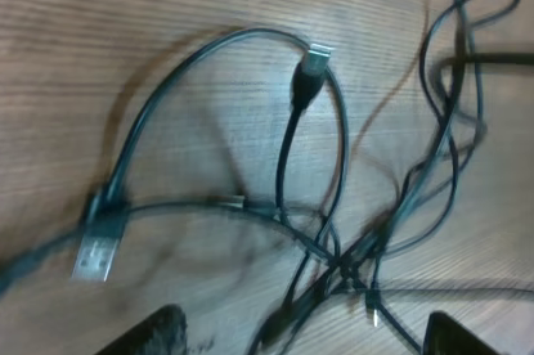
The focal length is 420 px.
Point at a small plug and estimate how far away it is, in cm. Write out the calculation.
Location: (312, 70)
Edges: (300, 111), (317, 44)
Apparent span = sqrt((317 - 300)^2 + (111 - 44)^2) = 69 px
Actual span ≈ 3.3 cm
Distance from the camera = focal length * actual span / apparent span = 420 * 3.3 / 69 = 20.1 cm
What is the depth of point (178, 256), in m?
0.170
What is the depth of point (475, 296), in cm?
42.0
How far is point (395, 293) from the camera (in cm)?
30.3
